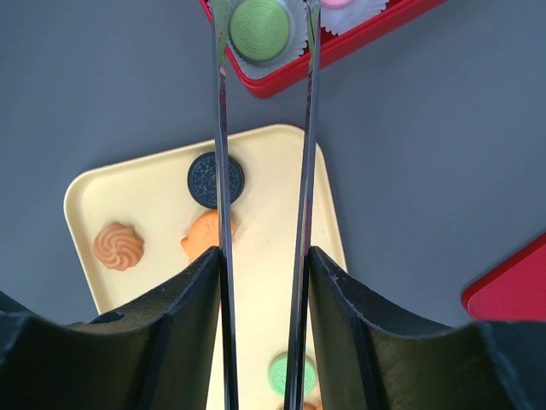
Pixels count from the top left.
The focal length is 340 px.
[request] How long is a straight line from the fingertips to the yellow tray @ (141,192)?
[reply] 175 mm
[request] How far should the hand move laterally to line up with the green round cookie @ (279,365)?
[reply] right 10 mm
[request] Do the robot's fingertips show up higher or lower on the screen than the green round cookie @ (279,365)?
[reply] higher
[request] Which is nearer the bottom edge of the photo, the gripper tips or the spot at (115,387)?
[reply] the spot at (115,387)
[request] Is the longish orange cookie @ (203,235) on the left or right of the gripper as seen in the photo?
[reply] left
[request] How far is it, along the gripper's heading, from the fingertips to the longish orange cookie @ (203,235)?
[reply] 77 mm
